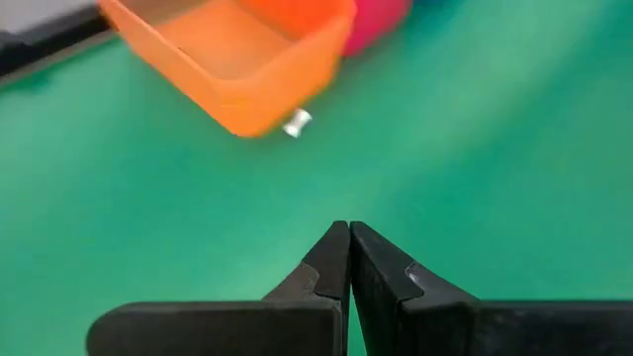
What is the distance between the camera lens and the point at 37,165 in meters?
0.22

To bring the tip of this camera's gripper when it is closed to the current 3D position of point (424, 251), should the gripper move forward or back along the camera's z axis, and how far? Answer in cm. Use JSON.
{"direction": "forward", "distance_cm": 10.7}

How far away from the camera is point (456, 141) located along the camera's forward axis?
0.27 meters

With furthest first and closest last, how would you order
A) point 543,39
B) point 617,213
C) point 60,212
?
point 543,39
point 617,213
point 60,212

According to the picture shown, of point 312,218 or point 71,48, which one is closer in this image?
point 312,218

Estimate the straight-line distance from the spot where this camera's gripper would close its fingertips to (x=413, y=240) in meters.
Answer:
0.12

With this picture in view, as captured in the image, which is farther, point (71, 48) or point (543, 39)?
point (543, 39)

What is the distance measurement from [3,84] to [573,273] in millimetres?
453

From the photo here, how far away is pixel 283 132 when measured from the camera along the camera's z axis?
0.26 m

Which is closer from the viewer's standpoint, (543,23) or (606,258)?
(606,258)

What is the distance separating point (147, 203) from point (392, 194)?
0.17 metres

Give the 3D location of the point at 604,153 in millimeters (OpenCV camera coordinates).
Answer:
(245, -23, 272)

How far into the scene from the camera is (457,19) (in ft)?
1.14

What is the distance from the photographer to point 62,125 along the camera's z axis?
0.24 m

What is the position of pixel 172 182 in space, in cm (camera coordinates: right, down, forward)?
(-10.5, 0.1, 22.7)

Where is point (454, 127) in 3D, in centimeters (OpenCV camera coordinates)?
(11.5, -4.6, 27.3)

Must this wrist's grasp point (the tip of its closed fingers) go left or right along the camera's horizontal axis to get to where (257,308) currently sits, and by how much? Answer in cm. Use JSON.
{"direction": "left", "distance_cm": 1.7}

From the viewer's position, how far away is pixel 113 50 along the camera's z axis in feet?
0.93

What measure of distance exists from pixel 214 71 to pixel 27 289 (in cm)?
20.0

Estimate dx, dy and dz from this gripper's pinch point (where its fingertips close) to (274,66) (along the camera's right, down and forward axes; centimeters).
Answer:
(-3.7, -8.8, 8.3)

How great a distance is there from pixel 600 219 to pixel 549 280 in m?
0.07

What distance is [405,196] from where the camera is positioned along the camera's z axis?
237 mm

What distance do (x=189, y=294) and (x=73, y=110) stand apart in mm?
179

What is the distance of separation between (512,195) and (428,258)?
91 millimetres

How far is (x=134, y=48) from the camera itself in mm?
279

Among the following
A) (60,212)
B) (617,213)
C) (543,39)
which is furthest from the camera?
(543,39)

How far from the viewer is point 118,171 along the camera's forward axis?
0.745 ft
